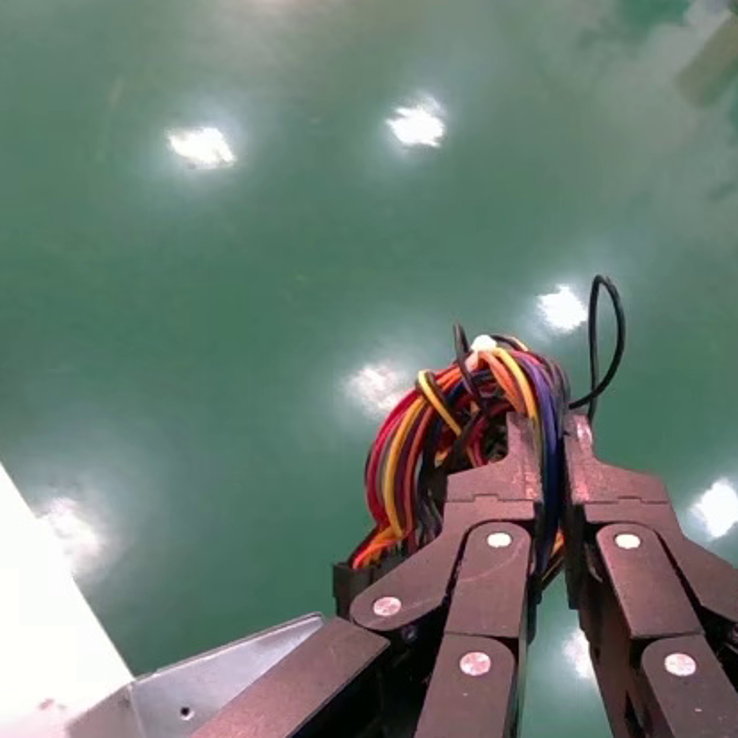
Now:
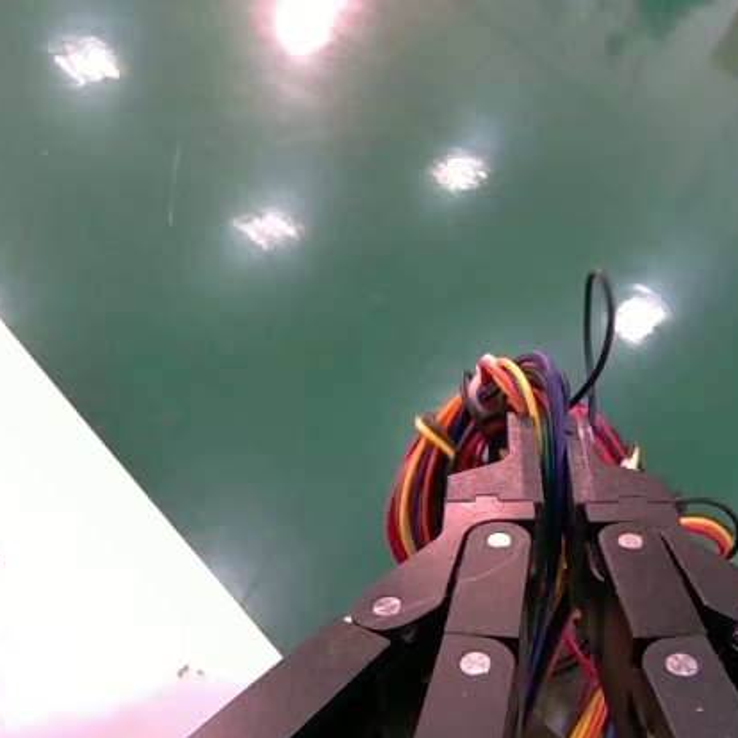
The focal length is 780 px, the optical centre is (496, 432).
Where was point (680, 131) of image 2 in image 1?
[630, 153]
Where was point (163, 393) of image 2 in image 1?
[63, 340]
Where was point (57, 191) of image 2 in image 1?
out of view
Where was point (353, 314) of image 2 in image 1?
[275, 288]
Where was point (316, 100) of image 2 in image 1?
[274, 57]
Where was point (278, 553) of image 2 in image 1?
[159, 524]
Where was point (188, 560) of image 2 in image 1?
[68, 592]
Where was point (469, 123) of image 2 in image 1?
[426, 107]
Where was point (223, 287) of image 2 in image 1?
[145, 238]
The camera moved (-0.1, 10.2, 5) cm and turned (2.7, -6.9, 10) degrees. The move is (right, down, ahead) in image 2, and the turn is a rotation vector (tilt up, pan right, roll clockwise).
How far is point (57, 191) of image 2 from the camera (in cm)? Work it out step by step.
In image 1: out of view, so can't triangulate
Depth ~ 168.1 cm
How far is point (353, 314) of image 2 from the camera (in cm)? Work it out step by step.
In image 1: (275, 288)
Lens distortion: small
Without the rotation = (275, 288) rotated by (-2.7, 6.9, -10) degrees = (357, 360)
Parallax in y = 360 - 314 = 46 px
Pixels from centre = 360 - 432 = -72 px
Depth = (focal length * move down - pixels from centre * move ahead) / parallax = (780 * 10.2 - (-72) * 5) / 46 = (7956 - (-360)) / 46 = 8316 / 46 = 180.8 cm
